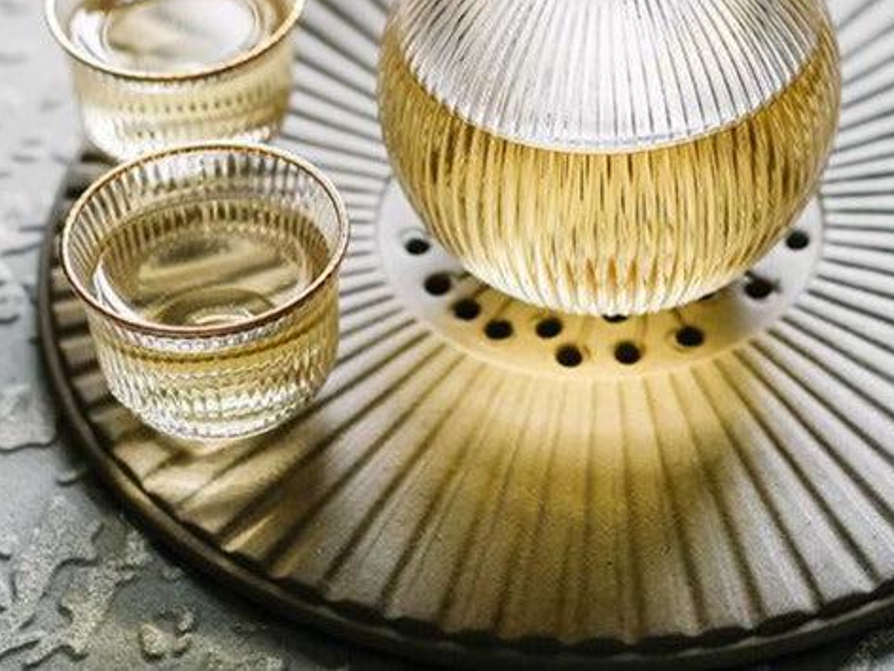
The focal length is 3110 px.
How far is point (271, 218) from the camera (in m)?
0.72
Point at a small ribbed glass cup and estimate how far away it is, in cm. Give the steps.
Pixel: (209, 287)
Edge pixels: (190, 146), (232, 435)
Apparent span = sqrt((232 - 190)^2 + (435 - 146)^2) = 292 px
True span: about 6.6 cm
Depth = focal length * true span / apparent span = 3110 * 6.6 / 292 = 70.3 cm
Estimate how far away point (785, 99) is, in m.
0.68
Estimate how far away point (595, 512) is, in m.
0.68
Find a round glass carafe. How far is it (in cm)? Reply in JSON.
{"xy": [610, 74], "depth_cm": 67.2}
